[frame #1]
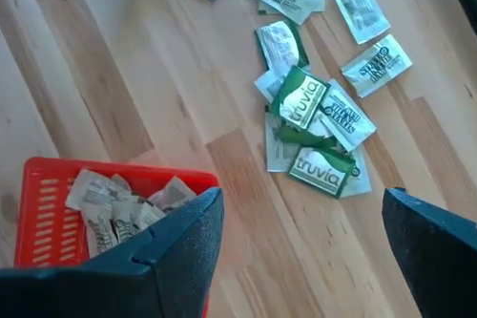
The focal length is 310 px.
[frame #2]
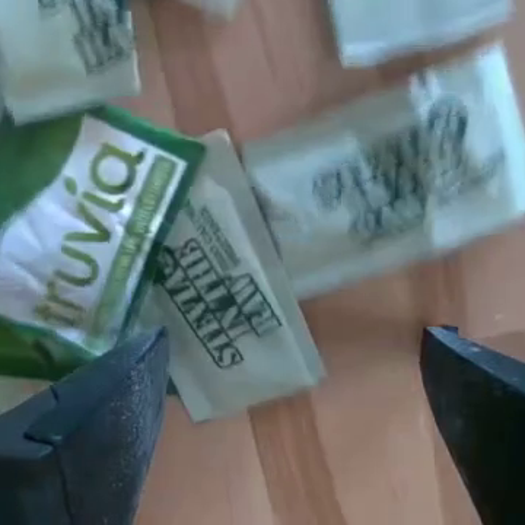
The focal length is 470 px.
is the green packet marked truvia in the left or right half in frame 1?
right
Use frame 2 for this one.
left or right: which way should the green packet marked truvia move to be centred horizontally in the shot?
right
